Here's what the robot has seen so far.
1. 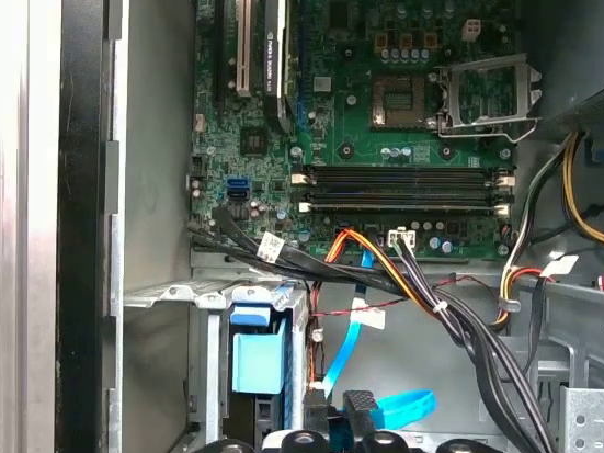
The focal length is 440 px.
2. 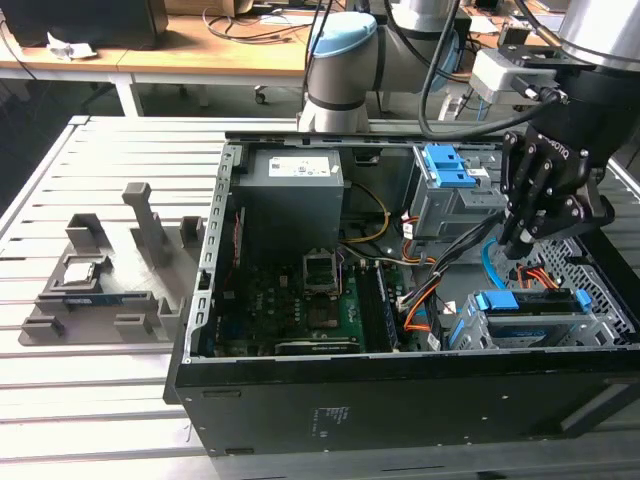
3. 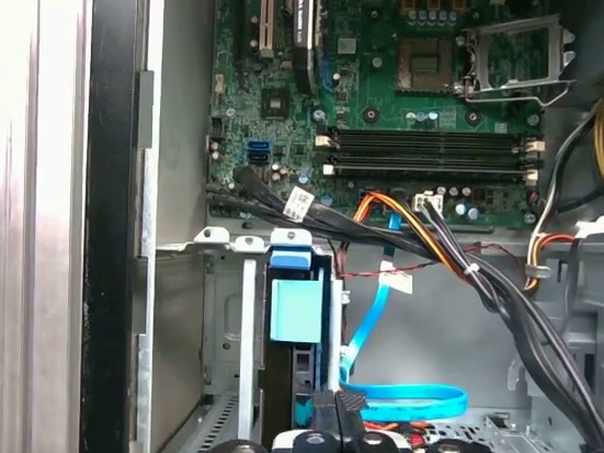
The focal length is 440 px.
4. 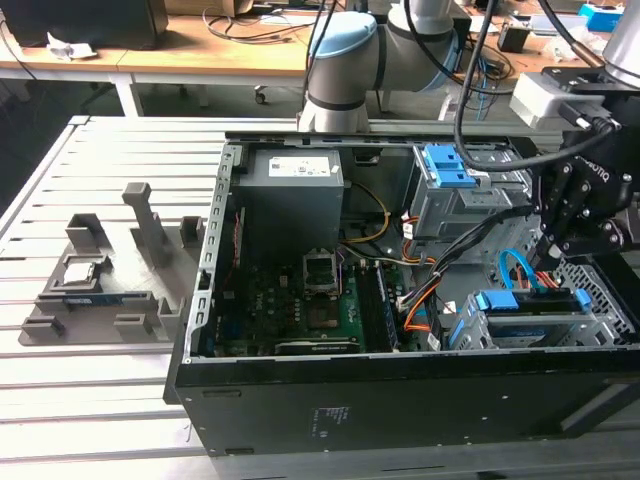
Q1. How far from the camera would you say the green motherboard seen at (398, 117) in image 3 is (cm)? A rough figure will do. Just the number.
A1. 32

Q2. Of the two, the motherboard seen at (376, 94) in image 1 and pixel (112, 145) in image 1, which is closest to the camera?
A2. pixel (112, 145) in image 1

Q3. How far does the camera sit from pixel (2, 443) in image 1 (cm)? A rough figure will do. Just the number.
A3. 37

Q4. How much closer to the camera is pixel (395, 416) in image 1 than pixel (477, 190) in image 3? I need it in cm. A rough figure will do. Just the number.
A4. 10

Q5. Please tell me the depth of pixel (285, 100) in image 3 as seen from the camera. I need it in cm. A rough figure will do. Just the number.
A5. 33

